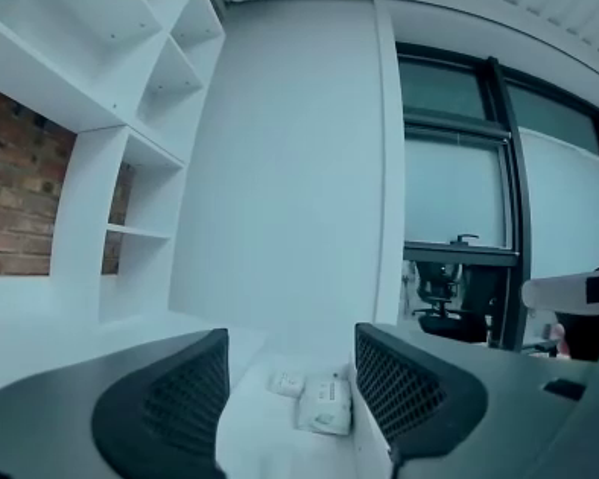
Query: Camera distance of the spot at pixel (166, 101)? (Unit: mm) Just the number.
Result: 704
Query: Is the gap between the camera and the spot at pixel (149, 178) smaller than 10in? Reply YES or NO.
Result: NO
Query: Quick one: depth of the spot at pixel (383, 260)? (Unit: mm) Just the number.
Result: 924
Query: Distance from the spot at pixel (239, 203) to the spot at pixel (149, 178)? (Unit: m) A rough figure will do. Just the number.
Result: 0.40
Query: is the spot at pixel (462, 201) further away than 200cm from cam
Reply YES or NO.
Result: NO
